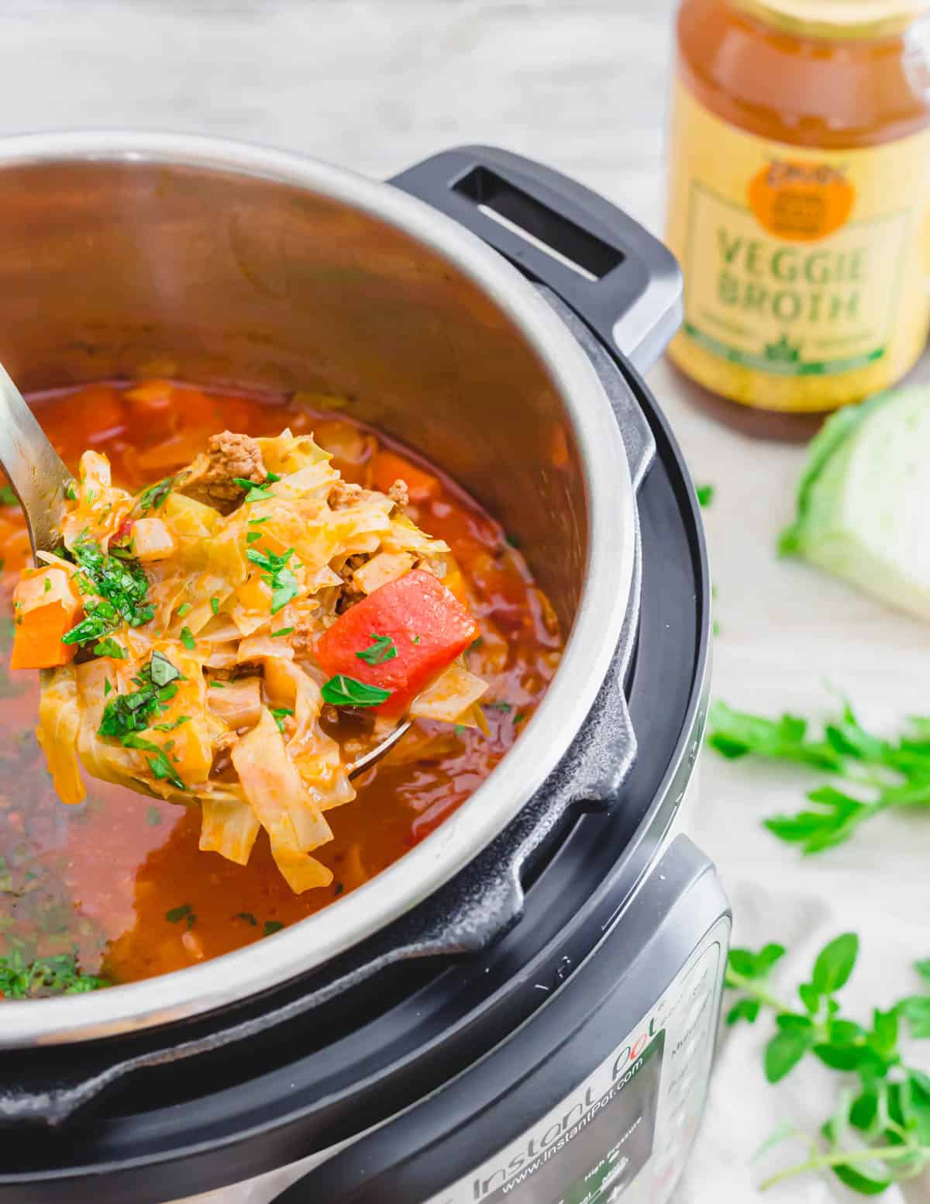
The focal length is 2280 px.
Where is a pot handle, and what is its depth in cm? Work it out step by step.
Pixel: (559, 242)
Opposite edges: (432, 156), (677, 324)
Span in the image = sqrt((677 - 432)^2 + (324 - 156)^2) = 297 px
Physical span ≈ 7.0 cm
Depth = focal length * physical span / span in the image = 2280 * 7.0 / 297 = 53.7 cm
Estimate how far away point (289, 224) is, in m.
0.56
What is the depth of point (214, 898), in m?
0.51
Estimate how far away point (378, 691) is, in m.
0.50
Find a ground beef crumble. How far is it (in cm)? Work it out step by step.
Pixel: (224, 470)
Opposite edges: (195, 500), (255, 439)
Span in the image = sqrt((255 - 195)^2 + (500 - 439)^2) = 86 px
Physical span ≈ 1.9 cm
Depth = focal length * physical span / span in the image = 2280 * 1.9 / 86 = 50.4 cm
